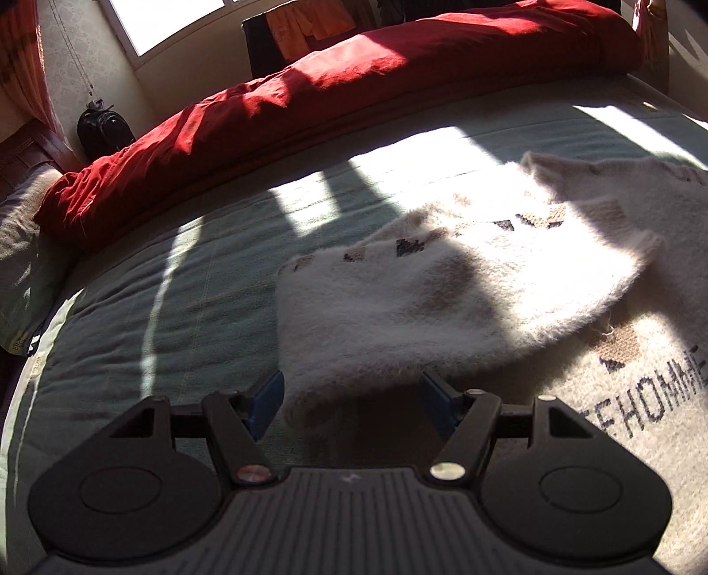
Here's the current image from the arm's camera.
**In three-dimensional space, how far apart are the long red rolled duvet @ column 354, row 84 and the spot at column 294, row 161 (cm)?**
18.8 cm

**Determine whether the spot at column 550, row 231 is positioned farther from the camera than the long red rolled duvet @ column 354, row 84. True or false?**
False

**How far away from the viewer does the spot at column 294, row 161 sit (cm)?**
56.1 cm

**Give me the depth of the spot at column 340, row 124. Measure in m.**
0.562 m

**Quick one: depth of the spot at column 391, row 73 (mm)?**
510 mm

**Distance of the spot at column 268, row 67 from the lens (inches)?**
50.7 in

